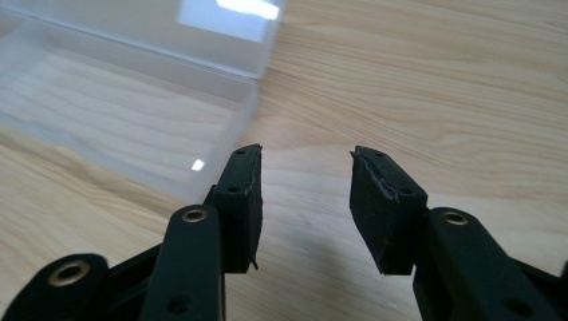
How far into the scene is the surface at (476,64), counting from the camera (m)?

0.189

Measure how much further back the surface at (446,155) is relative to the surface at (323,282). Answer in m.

0.031

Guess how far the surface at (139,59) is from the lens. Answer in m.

0.199

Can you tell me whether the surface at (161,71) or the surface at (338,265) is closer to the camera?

surface at (338,265)

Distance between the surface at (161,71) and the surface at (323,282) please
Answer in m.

0.163

